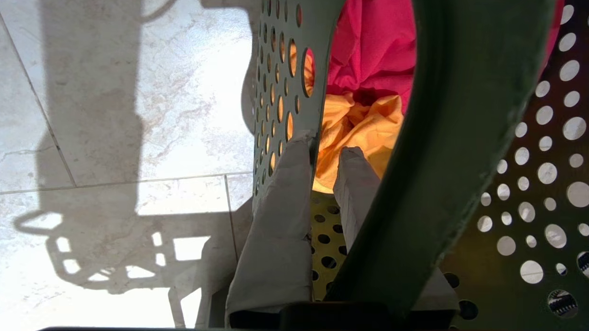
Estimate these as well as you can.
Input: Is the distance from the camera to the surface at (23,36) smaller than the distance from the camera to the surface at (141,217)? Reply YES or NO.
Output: YES
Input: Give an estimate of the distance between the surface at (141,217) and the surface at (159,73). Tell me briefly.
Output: About 0.236 m apart.
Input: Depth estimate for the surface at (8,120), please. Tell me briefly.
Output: The surface at (8,120) sits about 0.394 m away.
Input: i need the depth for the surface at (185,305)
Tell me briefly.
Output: I'd estimate 0.612 m.
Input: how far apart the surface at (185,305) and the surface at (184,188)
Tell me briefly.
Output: Approximately 0.278 m.
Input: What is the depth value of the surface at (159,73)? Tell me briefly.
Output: The surface at (159,73) sits about 0.401 m away.
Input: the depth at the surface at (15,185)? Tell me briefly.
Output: 0.435 m.
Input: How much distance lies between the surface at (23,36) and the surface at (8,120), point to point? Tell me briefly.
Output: Best guess: 0.112 m.
